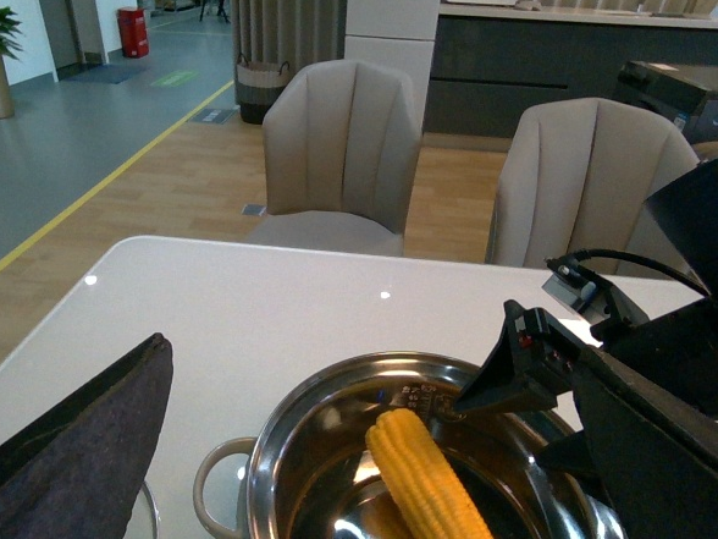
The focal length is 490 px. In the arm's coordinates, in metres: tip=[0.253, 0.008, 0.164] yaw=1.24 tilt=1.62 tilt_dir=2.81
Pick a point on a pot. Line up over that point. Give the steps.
Pot: pixel (257, 479)
Going straight down, the gripper lands: below the image
Offset right in the image ≈ -0.048 m
Offset up in the image ≈ 0.137 m
Image right, in the arm's axes = (cos(yaw), sin(yaw)) = (cos(1.24), sin(1.24)) = (0.325, 0.946)
Image up, in the arm's axes = (-sin(yaw), cos(yaw)) = (-0.946, 0.325)
Move = offset right × image right + offset up × image up = -0.048 × (0.325, 0.946) + 0.137 × (-0.946, 0.325) = (-0.145, -0.001) m
New position = tip + move = (0.253, 0.008) + (-0.145, -0.001) = (0.108, 0.007) m
Distance to move = √((-0.145)² + (-0.001)²) = 0.145 m
Lined up to begin with (within 0.02 m)? 0.145 ≥ 0.02, so no
